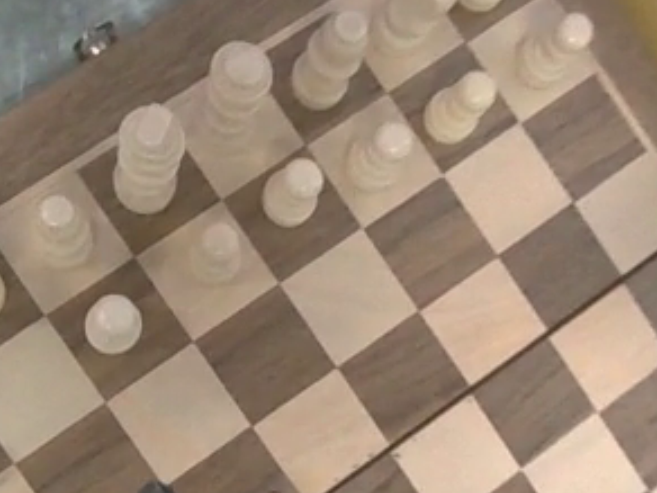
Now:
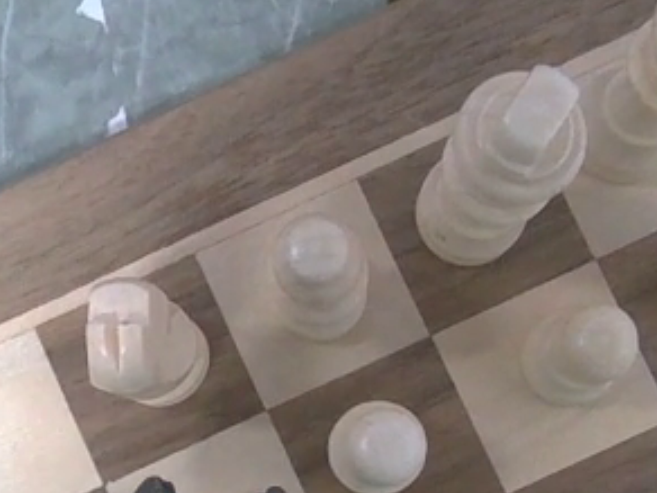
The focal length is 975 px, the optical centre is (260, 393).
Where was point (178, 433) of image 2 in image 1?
out of view
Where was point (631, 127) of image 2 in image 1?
[222, 124]
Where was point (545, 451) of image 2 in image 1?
[211, 312]
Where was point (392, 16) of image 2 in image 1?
[83, 70]
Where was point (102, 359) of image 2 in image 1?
out of view
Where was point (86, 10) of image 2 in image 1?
out of view
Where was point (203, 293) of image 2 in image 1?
out of view
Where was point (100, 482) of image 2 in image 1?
out of view
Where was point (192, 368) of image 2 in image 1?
out of view
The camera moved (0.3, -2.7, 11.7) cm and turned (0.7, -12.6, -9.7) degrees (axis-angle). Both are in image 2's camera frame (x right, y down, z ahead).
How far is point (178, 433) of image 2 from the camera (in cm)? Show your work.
In image 1: out of view, so can't triangulate
Estimated depth ≈ 16.7 cm
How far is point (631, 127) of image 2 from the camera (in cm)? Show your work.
In image 1: (222, 124)
Lens distortion: small
With the camera's turn undone = (222, 124) rotated by (-0.7, 12.6, 9.7) degrees = (483, 147)
Disparity in x = 483 − 631 = -148 px
Pixels from centre = 483 − 260 = 223 px
Depth = (focal length × move right − pixels from centre × move ahead) / disparity = (975 × 0.3 − 223 × 11.7) / (-148) = (292.5 − 2609.1) / (-148) = -2316.6 / (-148) = 15.7 cm
